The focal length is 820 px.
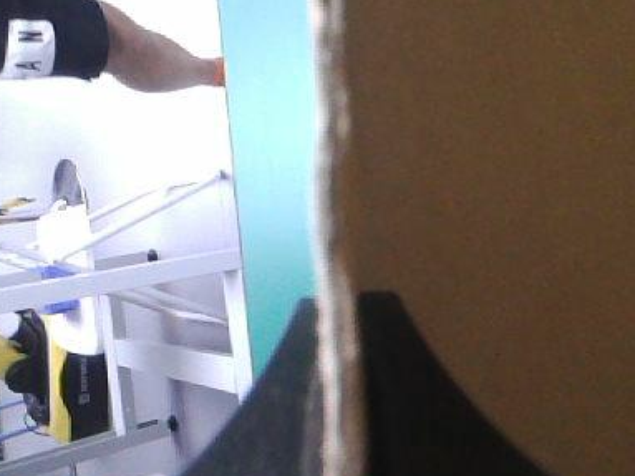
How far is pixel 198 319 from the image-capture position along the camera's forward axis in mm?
2524

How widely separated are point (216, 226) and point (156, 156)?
1.465ft

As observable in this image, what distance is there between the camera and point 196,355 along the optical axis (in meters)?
2.497

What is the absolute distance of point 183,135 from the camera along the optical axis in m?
2.604

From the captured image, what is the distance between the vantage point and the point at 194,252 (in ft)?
8.593

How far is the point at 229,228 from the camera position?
2.426 metres

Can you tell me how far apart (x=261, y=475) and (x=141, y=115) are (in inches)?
112.24

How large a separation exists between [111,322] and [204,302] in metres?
0.470

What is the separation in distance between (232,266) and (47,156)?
1876 millimetres

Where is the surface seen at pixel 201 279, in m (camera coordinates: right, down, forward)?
(-0.339, 0.119, 2.447)

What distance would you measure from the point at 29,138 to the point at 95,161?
2.636 ft

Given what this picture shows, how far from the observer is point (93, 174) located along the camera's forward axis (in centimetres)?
326.1

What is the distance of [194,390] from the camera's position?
8.988 feet

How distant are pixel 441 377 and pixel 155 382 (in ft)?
9.818

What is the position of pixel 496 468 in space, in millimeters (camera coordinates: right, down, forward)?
(16, 20, 76)

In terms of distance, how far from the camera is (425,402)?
88 mm

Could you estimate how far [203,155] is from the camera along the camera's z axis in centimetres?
251.0

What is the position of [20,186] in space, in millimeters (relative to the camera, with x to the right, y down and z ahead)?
(-1433, -254, 4025)
